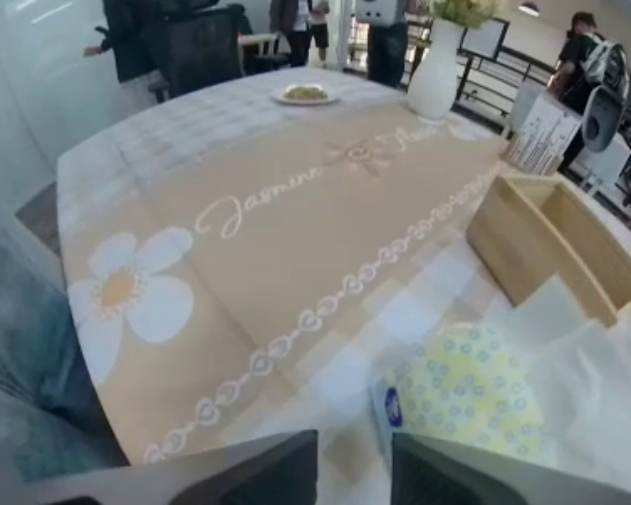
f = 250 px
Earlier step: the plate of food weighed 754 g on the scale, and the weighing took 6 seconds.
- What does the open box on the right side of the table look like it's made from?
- It looks like it's made of light-coloured wood.
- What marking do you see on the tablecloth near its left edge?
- There's a large white flower with a yellowish-orange centre.
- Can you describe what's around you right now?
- I'm over a table with a beige and white cloth, with an open box and a pack of tissues on the right. Toward the far side there's a plate of food, a white vase with flowers and a printed card. Behind the table I can see a few people, a black office chair and a railing.
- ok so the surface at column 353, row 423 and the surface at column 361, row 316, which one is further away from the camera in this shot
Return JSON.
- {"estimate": "surface at column 361, row 316"}
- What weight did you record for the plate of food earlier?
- 754 g
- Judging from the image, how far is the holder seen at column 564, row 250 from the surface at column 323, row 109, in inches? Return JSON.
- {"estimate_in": 20.0}
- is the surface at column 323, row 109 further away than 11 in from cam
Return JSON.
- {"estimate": true}
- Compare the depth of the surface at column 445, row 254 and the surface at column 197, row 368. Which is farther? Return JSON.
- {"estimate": "surface at column 445, row 254"}
